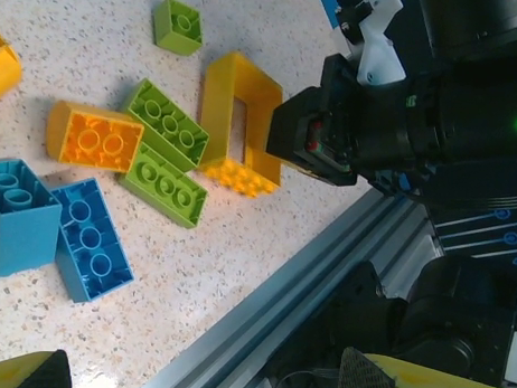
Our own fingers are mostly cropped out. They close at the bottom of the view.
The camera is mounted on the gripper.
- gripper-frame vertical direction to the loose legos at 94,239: Down.
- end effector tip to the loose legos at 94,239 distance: 16.6cm.
